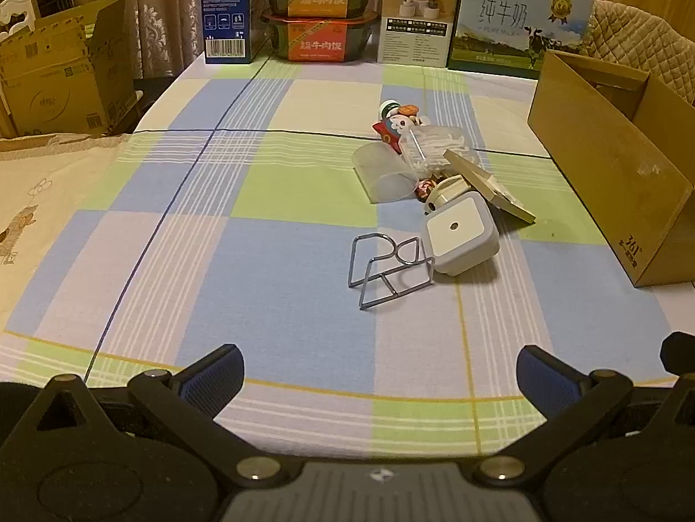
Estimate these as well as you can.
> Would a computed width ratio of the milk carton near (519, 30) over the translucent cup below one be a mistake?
yes
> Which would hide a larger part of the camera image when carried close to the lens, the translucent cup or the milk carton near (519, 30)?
the milk carton
